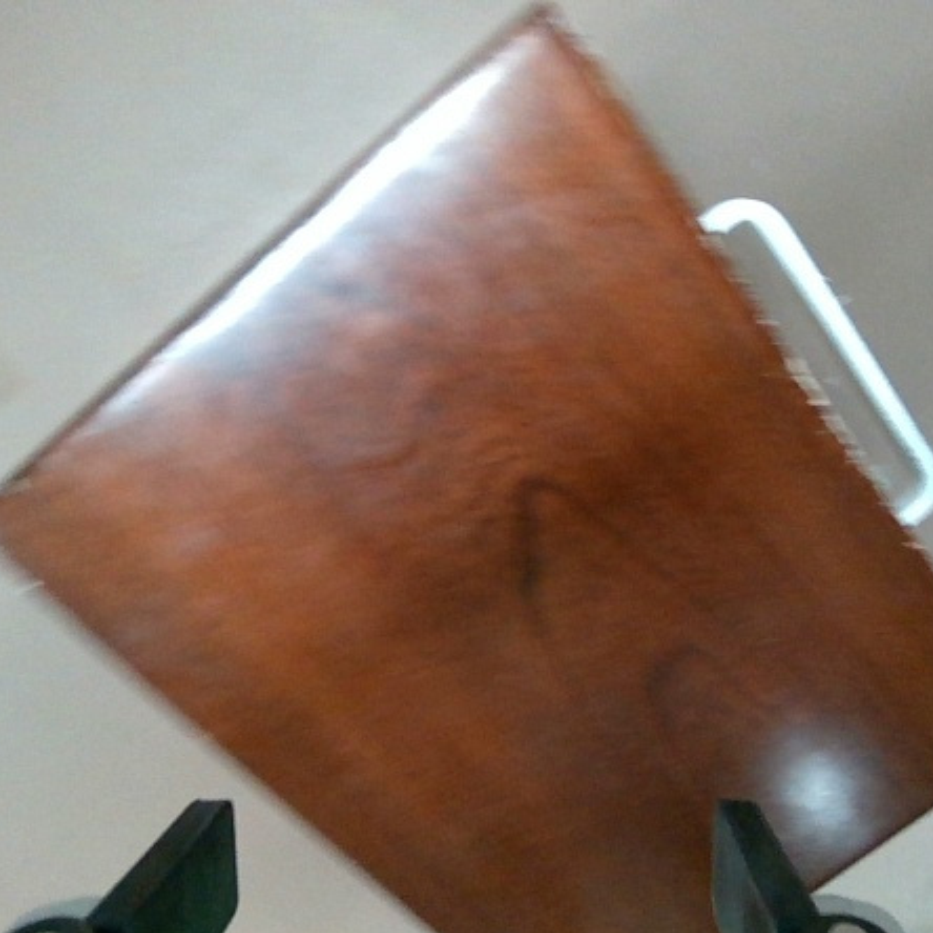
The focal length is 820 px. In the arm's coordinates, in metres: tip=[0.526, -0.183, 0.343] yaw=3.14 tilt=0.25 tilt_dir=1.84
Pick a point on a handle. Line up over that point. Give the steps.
Handle: pixel (728, 215)
Where the gripper would land: (471, 562)
Offset right in the picture: about 0.106 m
Offset up in the picture: about 0.119 m
Picture right, in the arm's axes = (cos(yaw), sin(yaw)) = (cos(3.14), sin(3.14)) = (-1.000, 0.002)
Picture up, in the arm's axes = (-sin(yaw), cos(yaw)) = (-0.002, -1.000)
Move = offset right * picture right + offset up * picture up = 0.106 * (-1.000, 0.002) + 0.119 * (-0.002, -1.000) = (-0.106, -0.119) m
Target = tip + move = (0.526, -0.183) + (-0.106, -0.119) = (0.420, -0.302) m
Distance to move = sqrt((-0.106)^2 + (-0.119)^2) = 0.159 m
Lined up before moving (within 0.02 m)? 0.159 >= 0.02, so no
